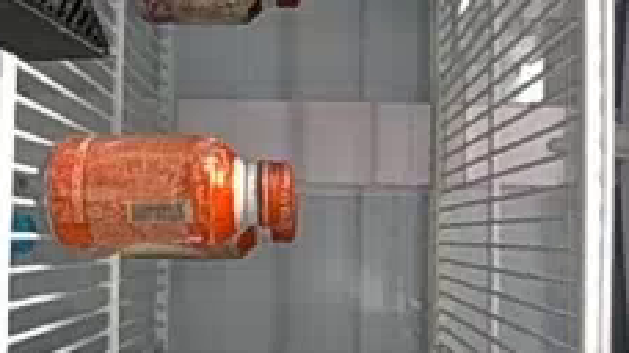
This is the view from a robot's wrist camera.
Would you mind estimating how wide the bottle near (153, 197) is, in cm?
6.7 centimetres

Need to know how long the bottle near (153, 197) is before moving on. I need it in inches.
5.1 inches

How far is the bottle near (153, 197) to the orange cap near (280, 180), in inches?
2.7 inches

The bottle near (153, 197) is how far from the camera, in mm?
311 millimetres

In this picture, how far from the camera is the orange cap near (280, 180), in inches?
13.1 inches

